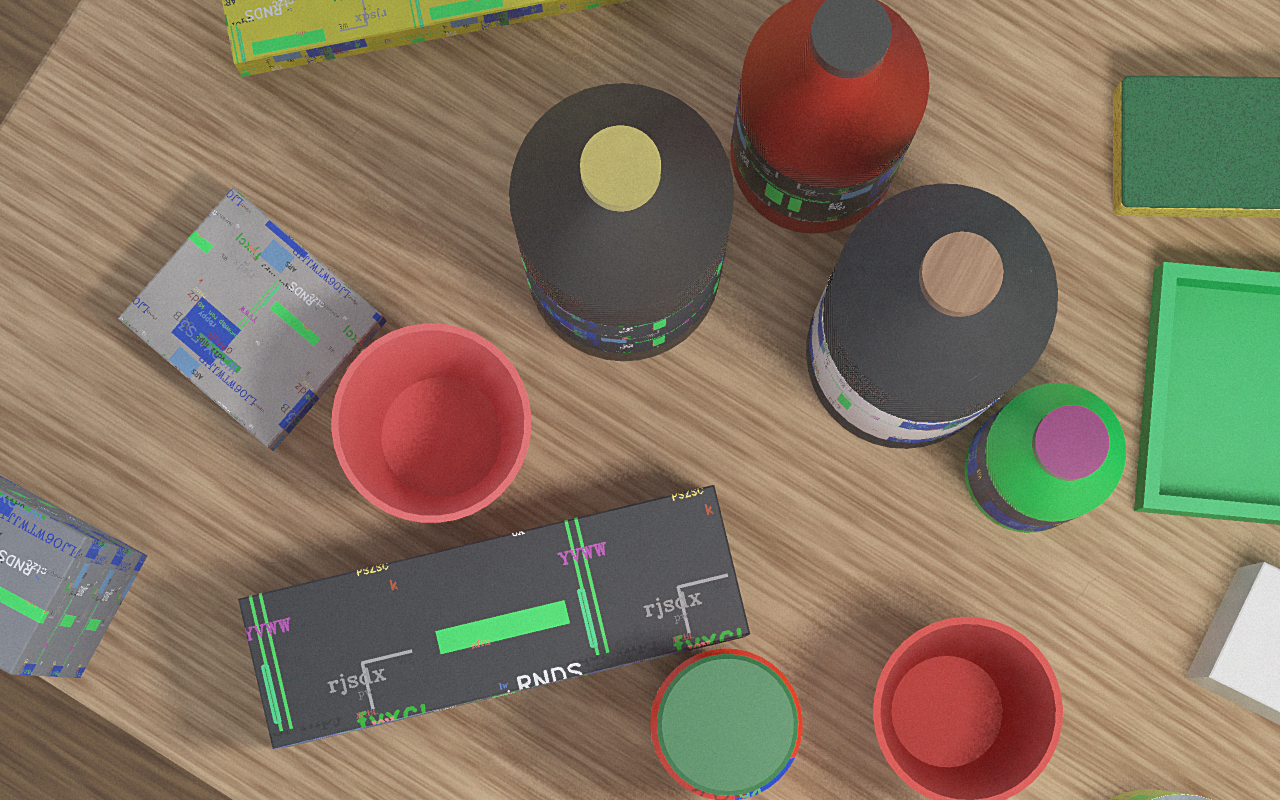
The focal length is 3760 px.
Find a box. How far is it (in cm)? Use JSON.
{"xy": [253, 319], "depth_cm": 166.9}
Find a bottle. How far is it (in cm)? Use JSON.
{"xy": [622, 219], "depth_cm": 141.4}
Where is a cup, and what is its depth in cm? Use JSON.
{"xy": [968, 710], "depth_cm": 167.8}
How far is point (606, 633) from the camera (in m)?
1.617
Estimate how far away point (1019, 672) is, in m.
1.620
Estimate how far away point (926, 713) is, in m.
1.678
